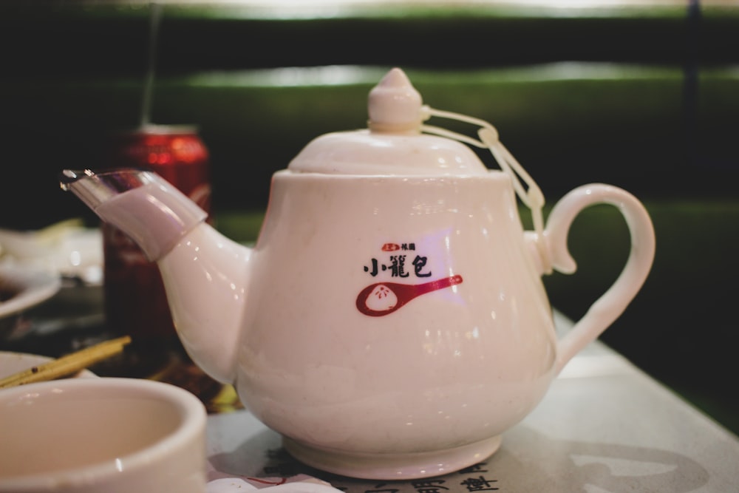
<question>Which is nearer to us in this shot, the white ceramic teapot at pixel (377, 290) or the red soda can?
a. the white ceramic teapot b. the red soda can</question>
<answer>a.</answer>
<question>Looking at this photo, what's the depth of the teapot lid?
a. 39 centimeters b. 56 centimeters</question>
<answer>a.</answer>
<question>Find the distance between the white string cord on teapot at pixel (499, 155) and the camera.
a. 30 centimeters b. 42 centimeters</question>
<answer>b.</answer>
